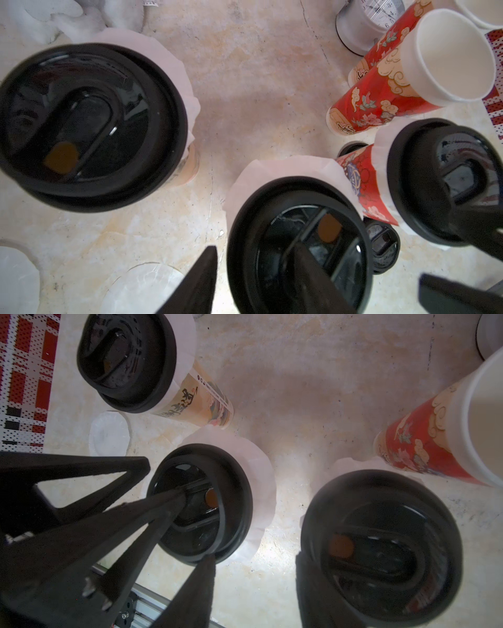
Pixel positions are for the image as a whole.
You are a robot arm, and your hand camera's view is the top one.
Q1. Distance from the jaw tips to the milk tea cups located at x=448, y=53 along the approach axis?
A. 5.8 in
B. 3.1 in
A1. A

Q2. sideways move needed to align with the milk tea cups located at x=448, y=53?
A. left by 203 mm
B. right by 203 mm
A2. B

